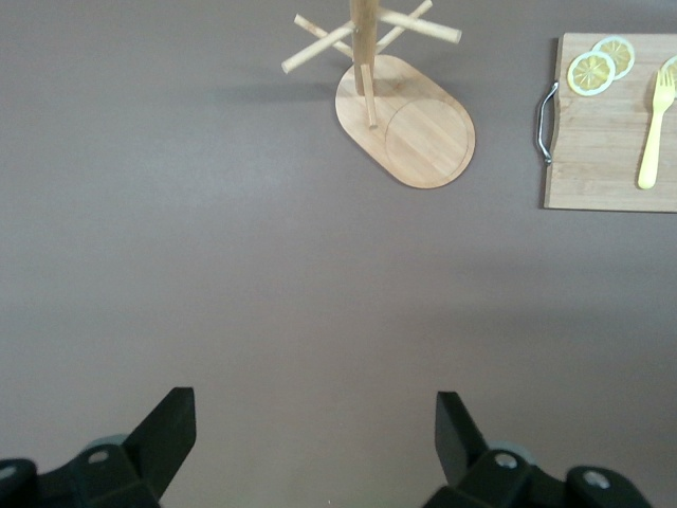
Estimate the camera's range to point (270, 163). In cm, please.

61.4

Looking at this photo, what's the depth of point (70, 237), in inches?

25.3

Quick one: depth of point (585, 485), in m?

0.094

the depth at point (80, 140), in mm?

623

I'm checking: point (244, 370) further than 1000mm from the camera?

Nope

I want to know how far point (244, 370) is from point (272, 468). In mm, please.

172

